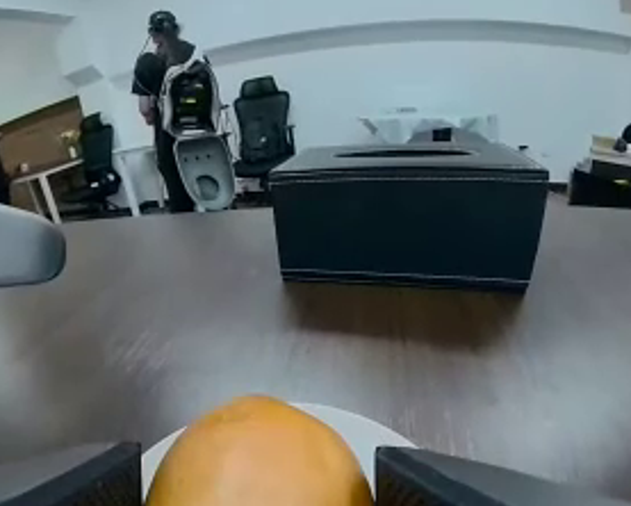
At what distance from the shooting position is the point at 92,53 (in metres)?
2.804

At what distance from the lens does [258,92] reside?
3.079 meters

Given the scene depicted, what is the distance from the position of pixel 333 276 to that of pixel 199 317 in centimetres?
12.2

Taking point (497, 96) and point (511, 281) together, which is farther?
point (497, 96)

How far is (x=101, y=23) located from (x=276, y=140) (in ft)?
7.420

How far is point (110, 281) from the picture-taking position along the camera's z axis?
0.352m

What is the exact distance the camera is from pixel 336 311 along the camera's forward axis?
271mm

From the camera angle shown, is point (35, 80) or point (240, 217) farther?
point (35, 80)

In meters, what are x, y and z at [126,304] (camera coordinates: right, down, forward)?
(-0.182, 0.049, 0.300)

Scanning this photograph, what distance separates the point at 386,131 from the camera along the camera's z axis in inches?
90.19

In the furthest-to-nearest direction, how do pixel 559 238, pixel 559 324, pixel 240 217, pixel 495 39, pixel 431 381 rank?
1. pixel 495 39
2. pixel 240 217
3. pixel 559 238
4. pixel 559 324
5. pixel 431 381

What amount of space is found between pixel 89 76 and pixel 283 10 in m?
2.107

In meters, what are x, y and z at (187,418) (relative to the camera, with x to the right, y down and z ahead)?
(-0.073, 0.097, 0.179)

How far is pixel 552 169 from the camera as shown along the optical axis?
311.1 cm

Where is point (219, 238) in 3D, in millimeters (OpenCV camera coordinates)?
(-123, -20, 434)

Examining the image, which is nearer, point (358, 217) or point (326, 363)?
point (326, 363)

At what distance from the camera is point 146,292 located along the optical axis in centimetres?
32.0

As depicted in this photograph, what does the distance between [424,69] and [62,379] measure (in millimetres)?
3411

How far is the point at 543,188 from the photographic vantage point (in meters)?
0.231

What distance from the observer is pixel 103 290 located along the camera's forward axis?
0.331m

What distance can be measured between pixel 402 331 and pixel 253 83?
130.60 inches

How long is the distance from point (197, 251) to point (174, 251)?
3.5 centimetres

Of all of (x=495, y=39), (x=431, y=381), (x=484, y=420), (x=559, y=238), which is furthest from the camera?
(x=495, y=39)
